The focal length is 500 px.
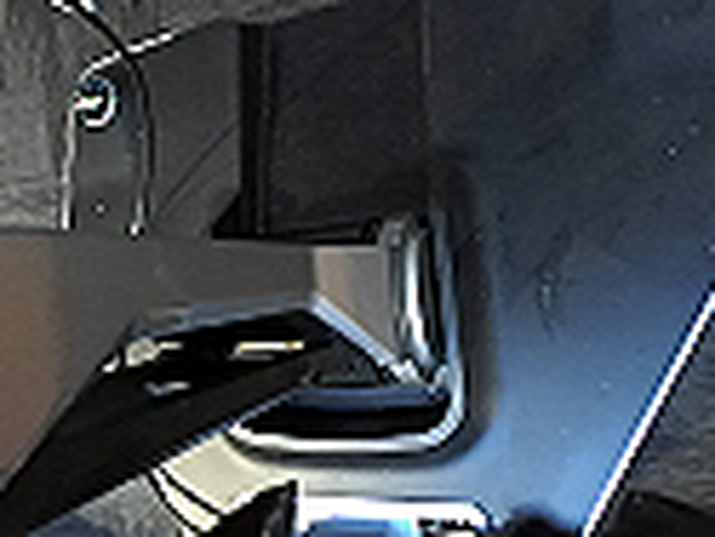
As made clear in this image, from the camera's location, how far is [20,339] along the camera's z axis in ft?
0.378

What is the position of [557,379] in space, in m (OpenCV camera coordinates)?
(0.145, 0.081, 0.356)

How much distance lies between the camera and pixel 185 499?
445 millimetres

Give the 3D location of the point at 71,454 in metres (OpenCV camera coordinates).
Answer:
(-0.077, 0.050, 0.136)

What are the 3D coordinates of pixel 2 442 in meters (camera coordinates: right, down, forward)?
(-0.077, 0.038, 0.110)

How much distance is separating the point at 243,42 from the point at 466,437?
430 millimetres

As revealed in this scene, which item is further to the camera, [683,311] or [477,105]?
[477,105]

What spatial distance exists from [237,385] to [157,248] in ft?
0.233

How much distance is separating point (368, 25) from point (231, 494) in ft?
1.499

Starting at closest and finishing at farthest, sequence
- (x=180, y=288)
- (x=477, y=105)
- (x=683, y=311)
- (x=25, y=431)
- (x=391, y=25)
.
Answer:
(x=25, y=431), (x=180, y=288), (x=683, y=311), (x=477, y=105), (x=391, y=25)

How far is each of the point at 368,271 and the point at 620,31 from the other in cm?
27.4

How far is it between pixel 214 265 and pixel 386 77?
355mm

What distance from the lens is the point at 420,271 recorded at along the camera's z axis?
333 millimetres

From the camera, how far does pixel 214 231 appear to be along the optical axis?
479 mm

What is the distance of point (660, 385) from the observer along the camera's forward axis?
33.1 cm

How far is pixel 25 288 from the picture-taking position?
0.387 feet

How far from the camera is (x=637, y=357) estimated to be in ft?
1.115

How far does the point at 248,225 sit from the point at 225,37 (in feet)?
0.648

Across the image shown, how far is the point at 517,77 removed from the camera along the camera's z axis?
15.50 inches

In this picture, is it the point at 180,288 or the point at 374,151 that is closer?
the point at 180,288

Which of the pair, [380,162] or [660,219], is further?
[380,162]

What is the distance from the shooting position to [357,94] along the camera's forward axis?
0.485 metres

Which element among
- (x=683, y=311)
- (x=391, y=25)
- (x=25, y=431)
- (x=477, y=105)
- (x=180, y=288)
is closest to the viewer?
(x=25, y=431)
